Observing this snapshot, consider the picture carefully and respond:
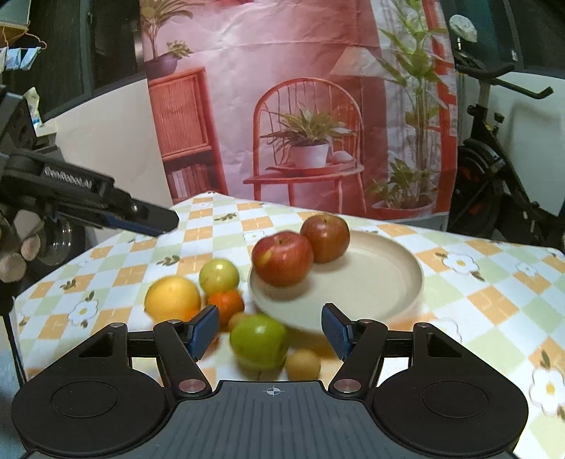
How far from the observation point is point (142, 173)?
44.29 inches

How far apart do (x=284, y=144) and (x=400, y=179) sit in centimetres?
50.4

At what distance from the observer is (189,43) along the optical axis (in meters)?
0.66

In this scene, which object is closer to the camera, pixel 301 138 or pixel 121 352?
pixel 121 352

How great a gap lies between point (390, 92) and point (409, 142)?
0.22 m

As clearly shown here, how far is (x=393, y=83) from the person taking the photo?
0.78 metres

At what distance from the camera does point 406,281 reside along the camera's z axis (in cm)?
26.6

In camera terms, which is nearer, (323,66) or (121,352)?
(121,352)

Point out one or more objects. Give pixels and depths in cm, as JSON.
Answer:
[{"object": "small brown fruit", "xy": [303, 363], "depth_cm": 18.6}, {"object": "checked tablecloth", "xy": [494, 299], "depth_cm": 21.6}, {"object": "yellow-green fruit", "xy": [218, 273], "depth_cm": 28.0}, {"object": "green apple", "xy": [259, 340], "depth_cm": 19.2}, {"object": "yellow citrus", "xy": [172, 298], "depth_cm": 23.8}, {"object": "plate", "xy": [370, 282], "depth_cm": 28.4}]

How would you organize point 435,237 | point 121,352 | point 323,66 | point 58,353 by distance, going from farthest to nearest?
point 323,66
point 435,237
point 58,353
point 121,352

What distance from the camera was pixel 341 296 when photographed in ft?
0.89

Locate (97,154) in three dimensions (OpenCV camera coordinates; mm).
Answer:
(-848, -453, 1040)

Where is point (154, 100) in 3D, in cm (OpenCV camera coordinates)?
(-39.1, -49.7, 73.4)

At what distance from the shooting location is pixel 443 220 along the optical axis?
1.09 meters

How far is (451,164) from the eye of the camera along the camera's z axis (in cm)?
94.3

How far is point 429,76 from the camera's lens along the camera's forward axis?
762 millimetres

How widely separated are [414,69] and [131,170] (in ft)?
4.37

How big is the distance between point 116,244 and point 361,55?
3.195ft
